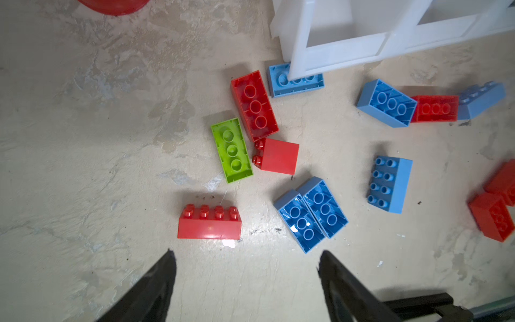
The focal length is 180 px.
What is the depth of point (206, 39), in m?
0.20
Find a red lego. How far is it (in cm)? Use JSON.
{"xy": [209, 224], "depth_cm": 18.4}
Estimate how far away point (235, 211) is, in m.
0.21
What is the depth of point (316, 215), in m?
0.23
